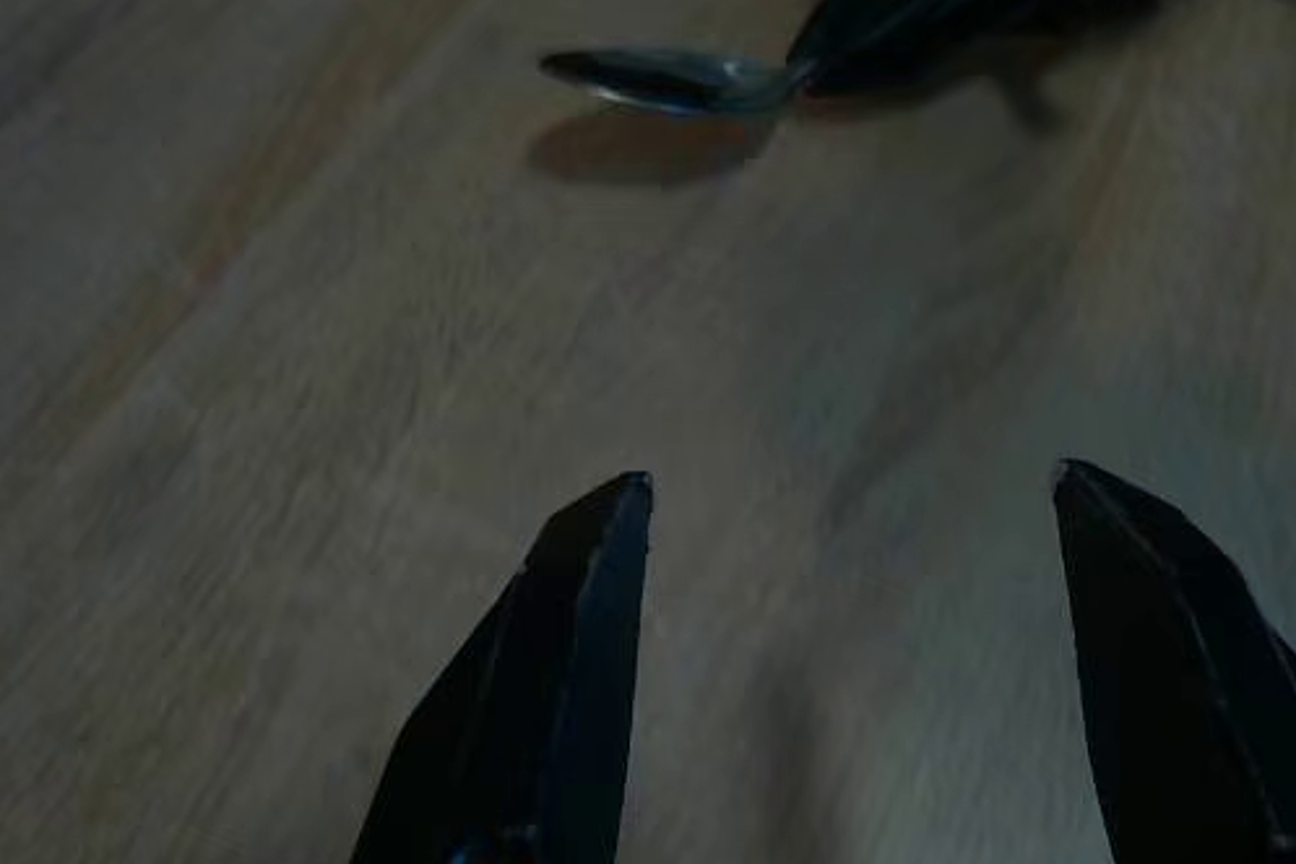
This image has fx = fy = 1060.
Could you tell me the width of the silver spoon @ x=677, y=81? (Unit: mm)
17mm
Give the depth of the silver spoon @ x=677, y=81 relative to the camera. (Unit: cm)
26.4cm
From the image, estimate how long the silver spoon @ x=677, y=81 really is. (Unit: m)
0.065m
